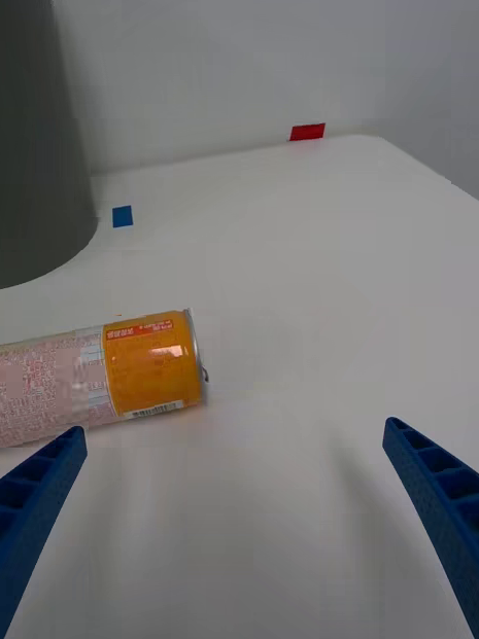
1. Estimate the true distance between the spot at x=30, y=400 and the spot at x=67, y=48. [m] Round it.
0.36
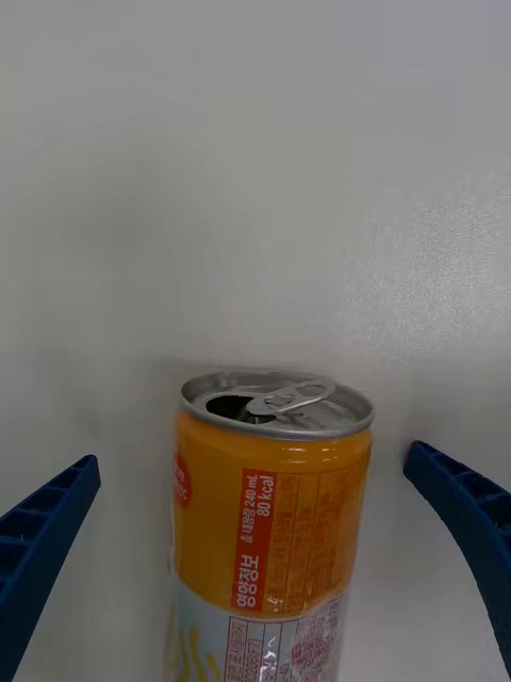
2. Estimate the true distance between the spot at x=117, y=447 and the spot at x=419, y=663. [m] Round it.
0.13
